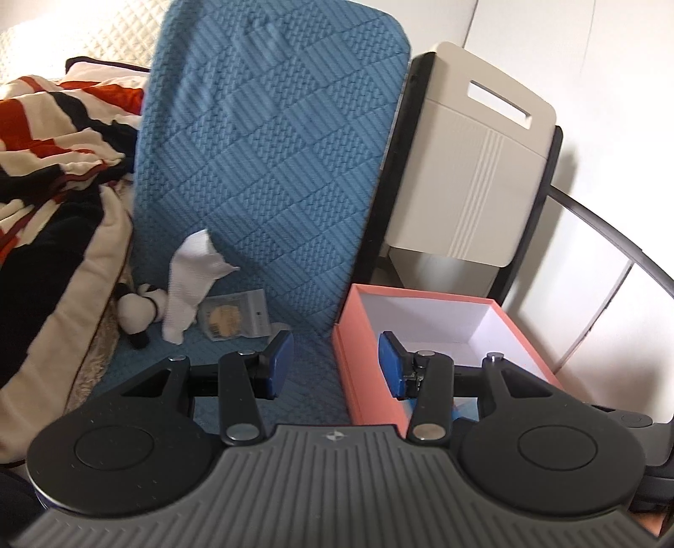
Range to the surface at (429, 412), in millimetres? 66 millimetres.
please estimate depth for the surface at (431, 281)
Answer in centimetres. 115.1 centimetres.
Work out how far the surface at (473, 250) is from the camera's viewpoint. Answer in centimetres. 53.5 centimetres.
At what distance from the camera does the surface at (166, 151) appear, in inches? 14.5 inches.
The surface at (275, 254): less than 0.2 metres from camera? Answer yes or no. No.
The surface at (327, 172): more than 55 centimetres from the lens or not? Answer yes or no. No.
